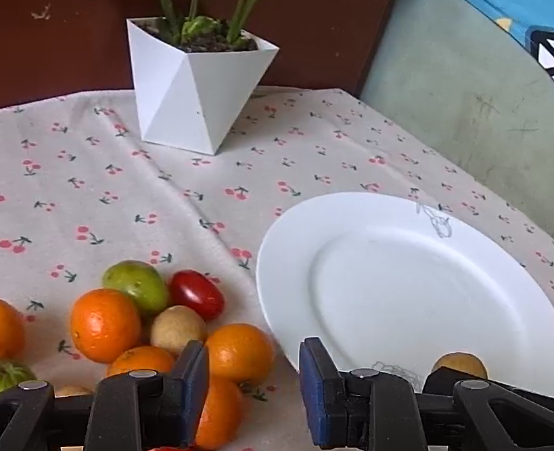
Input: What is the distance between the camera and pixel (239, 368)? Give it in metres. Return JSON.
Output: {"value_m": 0.202}
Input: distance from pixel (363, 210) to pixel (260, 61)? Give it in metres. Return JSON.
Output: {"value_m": 0.129}
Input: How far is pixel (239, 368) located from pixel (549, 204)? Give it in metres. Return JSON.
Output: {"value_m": 0.385}
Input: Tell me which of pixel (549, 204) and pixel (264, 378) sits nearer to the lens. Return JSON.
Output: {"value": "pixel (264, 378)"}
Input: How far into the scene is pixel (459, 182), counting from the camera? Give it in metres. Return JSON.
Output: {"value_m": 0.447}
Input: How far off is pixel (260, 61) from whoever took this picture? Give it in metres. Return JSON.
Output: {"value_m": 0.352}
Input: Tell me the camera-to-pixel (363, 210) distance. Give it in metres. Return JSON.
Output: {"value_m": 0.341}
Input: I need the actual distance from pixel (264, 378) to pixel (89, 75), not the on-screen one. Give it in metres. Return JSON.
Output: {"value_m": 0.285}
